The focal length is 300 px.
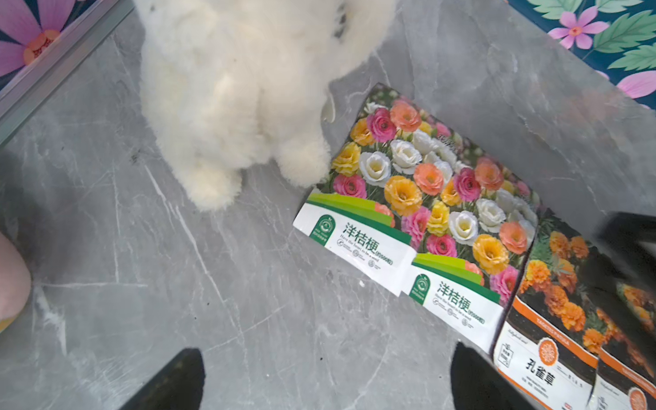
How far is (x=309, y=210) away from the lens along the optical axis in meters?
0.274

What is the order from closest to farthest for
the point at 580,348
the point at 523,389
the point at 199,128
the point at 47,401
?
the point at 523,389
the point at 199,128
the point at 47,401
the point at 580,348

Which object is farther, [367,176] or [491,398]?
[367,176]

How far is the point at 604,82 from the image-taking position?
0.405m

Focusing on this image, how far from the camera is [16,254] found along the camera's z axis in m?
0.195

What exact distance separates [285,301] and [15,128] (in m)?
0.252

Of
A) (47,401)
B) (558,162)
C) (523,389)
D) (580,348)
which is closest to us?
(523,389)

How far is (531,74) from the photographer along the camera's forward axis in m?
0.373

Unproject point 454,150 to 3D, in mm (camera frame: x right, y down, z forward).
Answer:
(139, -56, 320)

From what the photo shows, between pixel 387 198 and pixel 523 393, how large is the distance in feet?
0.741

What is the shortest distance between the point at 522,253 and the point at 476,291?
7.0cm

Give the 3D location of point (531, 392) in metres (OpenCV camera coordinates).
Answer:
(0.048, 0.042, 0.071)

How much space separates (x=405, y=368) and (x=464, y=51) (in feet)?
1.110

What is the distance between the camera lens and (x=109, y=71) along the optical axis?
266 mm

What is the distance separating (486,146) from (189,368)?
346 mm

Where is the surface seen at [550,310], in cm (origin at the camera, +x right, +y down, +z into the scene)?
(23.5, 10.3, 31.2)

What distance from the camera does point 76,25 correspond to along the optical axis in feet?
0.905

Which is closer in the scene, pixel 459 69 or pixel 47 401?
pixel 47 401

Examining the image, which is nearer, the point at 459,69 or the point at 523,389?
the point at 523,389

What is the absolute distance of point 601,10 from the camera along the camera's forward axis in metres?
0.371

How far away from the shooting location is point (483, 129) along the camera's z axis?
0.336 meters

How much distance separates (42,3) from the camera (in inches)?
10.25

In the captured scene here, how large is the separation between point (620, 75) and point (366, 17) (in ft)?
1.689
